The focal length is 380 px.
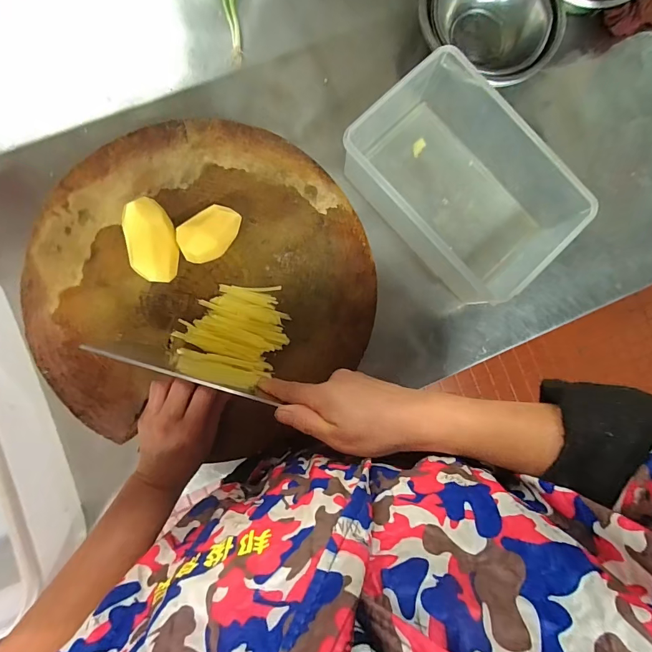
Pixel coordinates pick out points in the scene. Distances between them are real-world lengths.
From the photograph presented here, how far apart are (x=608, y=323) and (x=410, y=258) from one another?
1309mm

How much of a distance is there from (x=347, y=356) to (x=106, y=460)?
376mm

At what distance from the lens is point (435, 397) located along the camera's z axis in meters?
0.30

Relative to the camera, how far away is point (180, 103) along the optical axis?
0.56 metres

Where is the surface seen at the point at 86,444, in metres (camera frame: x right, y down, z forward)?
(-0.333, 0.164, 0.528)

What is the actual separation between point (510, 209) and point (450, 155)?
125 millimetres

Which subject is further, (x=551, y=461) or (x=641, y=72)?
(x=641, y=72)

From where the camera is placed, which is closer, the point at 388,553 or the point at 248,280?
the point at 388,553

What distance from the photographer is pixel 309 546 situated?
208mm

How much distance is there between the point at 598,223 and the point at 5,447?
0.84m

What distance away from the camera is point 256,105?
22.48 inches

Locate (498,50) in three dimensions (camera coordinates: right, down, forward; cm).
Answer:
(26.9, -42.8, 59.1)

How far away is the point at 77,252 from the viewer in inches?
17.40

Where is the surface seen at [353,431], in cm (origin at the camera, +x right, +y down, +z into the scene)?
(2.2, 8.2, 29.5)

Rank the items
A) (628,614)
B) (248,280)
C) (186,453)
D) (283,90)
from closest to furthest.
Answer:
1. (628,614)
2. (186,453)
3. (248,280)
4. (283,90)

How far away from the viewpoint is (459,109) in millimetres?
556

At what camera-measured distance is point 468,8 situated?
576mm

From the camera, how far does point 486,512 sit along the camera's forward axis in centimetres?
21.1

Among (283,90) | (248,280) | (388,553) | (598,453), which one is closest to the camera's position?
(388,553)

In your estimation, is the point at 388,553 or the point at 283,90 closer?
the point at 388,553

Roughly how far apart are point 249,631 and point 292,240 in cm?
37.6

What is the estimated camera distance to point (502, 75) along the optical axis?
0.57m

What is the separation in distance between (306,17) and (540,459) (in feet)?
2.27
